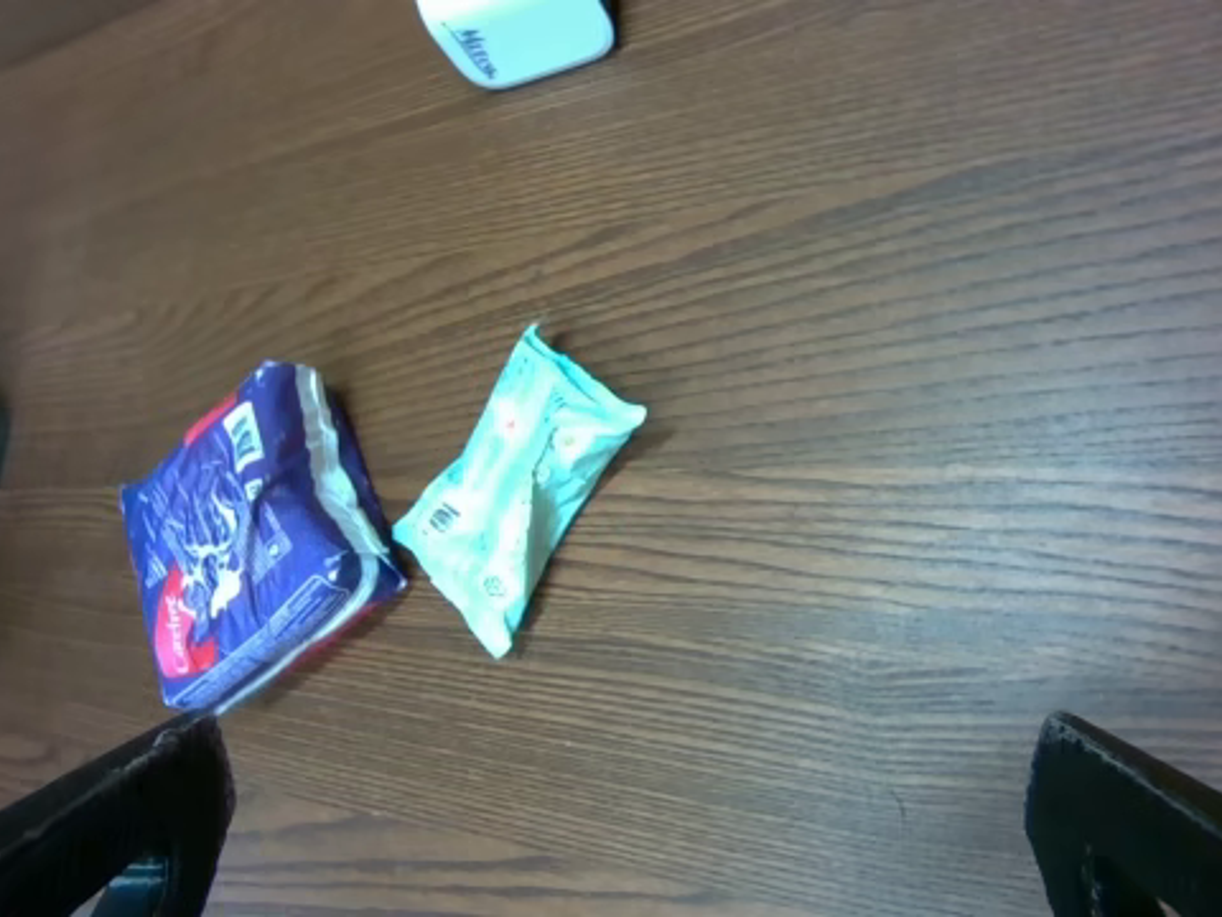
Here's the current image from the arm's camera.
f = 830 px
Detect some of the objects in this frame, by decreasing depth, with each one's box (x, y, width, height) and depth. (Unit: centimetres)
1. purple snack package: [122, 362, 283, 349]; 37.7 cm
2. light blue packet: [395, 326, 252, 331]; 36.2 cm

